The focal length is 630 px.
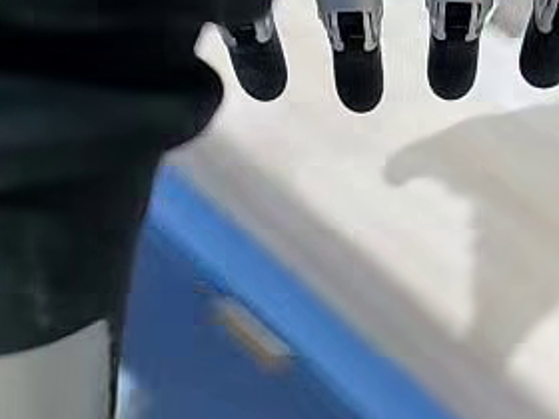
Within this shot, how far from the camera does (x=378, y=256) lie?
28.2 centimetres

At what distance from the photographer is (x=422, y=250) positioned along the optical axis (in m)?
0.27

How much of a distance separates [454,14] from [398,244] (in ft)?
0.45

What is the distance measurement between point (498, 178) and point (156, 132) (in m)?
0.21

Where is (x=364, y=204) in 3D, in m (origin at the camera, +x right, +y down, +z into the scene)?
(0.038, -0.003, 0.283)

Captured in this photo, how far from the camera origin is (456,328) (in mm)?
265

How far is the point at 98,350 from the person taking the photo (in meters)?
0.07

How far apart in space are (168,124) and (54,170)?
12 mm

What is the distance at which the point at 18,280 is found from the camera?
0.187 feet

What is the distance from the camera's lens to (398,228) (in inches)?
10.82

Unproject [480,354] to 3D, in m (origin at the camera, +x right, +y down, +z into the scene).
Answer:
(0.084, 0.061, 0.260)

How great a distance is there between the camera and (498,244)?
0.823 feet

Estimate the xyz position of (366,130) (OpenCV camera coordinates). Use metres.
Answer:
(0.038, -0.035, 0.277)

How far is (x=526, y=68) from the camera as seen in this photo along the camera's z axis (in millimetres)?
167

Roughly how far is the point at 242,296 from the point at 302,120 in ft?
0.29

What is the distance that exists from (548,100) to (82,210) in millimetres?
216

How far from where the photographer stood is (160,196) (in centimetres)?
29.3
